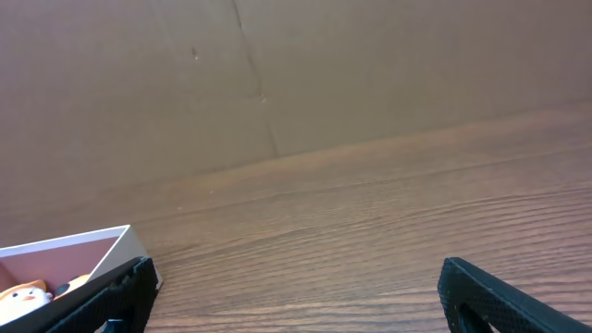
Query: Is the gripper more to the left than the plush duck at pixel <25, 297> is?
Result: No.
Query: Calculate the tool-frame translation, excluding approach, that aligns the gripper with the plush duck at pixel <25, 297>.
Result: 12.2 in to the left, 8.3 in down.
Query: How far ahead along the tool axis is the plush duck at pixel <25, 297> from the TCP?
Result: 6.9 in.
